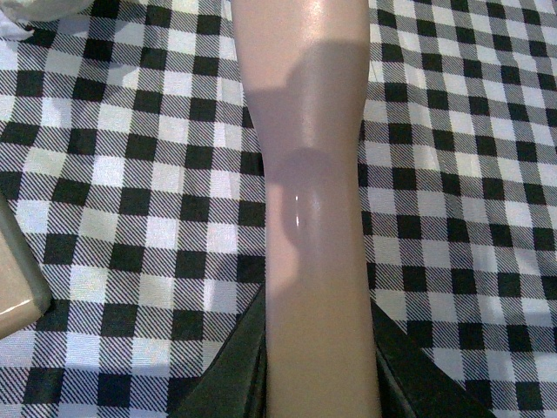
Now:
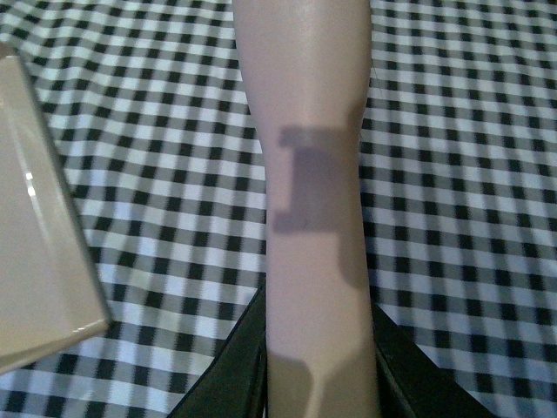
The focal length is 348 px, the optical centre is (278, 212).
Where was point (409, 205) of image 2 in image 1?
[493, 106]
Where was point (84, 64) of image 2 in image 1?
out of view
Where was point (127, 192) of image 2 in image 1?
[64, 75]
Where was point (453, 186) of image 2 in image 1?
[544, 82]
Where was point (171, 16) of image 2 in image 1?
out of view
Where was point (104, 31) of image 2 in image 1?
out of view
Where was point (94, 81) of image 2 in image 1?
out of view
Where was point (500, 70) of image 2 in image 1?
out of view
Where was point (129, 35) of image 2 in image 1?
out of view
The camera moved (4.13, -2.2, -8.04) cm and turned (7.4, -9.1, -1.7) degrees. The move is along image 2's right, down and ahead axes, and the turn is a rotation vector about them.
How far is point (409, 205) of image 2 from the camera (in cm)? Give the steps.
Same point in image 1: (493, 106)
Lens distortion: small
Without the rotation = (493, 106) rotated by (-7.4, 9.1, 1.7) degrees = (573, 152)
Shift in x = 573 - 409 = 164 px
Pixels from centre = 573 - 278 = 295 px
Depth = (focal length * move right - pixels from centre * move ahead) / shift = (348 * 4.13 - 295 * (-8.04)) / 164 = (1437.24 - (-2371.8)) / 164 = 3809.04 / 164 = 23.2 cm
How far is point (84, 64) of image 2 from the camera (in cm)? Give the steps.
Same point in image 1: out of view, so can't triangulate
Estimated depth ~ 26.1 cm
